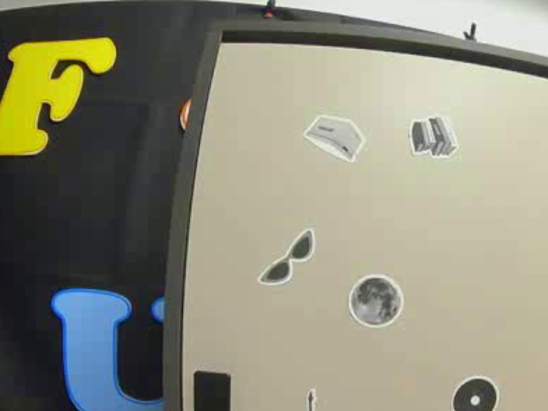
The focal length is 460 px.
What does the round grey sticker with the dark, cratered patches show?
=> A full moon
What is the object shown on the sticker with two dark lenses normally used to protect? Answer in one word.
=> Eyes
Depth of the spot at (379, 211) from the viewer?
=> 35.8 cm.
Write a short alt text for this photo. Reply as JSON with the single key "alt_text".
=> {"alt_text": "A beige board with a dark frame and black-and-white stickers, in front of a black backdrop with large colourful letters."}
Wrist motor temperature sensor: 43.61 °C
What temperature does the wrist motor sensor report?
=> The wrist motor sensor reports 43.61 °C.
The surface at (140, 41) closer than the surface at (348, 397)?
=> No.
